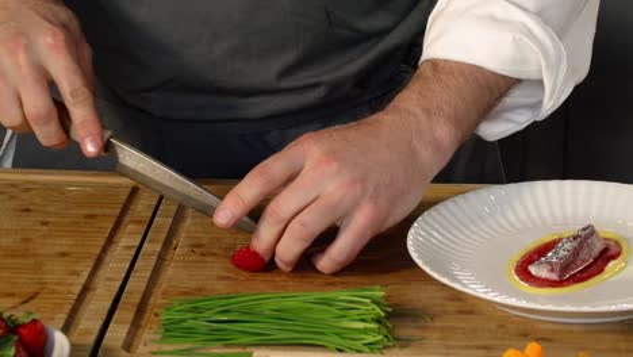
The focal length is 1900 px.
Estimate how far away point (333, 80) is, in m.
1.67
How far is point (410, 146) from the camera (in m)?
1.45
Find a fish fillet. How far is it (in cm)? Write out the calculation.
Location: (570, 254)
Opposite edges: (533, 275), (599, 235)
Apparent size = sqrt((599 - 533)^2 + (275 - 235)^2) = 77 px
Real size: about 5.6 cm
Distance from the camera = focal length * real size / apparent size = 1900 * 5.6 / 77 = 138.2 cm
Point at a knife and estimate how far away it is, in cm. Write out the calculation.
Location: (156, 173)
Opposite edges: (56, 104), (252, 231)
Apparent size = sqrt((252 - 56)^2 + (231 - 104)^2) = 234 px
Real size: about 17.7 cm
Distance from the camera = focal length * real size / apparent size = 1900 * 17.7 / 234 = 143.7 cm
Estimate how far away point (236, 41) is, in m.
1.63
